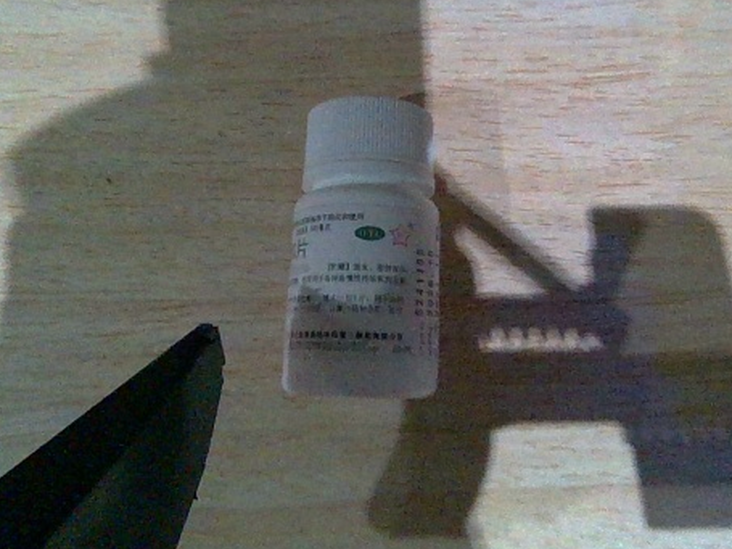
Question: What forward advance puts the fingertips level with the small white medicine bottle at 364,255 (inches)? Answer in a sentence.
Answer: Along the gripper's pointing direction, the small white medicine bottle at 364,255 lies ahead of the fingertips by 0.8 inches.

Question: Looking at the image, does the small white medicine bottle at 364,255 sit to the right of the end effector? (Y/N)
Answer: N.

